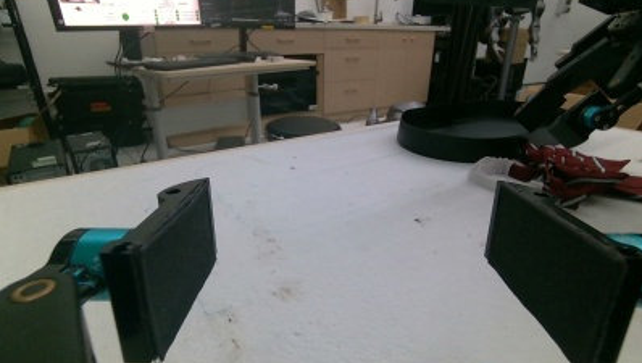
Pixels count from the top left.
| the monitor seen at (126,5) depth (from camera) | 53.7 inches |
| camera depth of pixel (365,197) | 12.8 inches |
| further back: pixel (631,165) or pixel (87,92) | pixel (87,92) |
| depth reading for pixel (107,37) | 100.3 inches |
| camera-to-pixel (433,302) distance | 7.7 inches |
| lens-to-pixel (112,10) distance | 52.8 inches |
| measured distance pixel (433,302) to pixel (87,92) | 96.8 inches |
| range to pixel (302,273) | 8.6 inches |
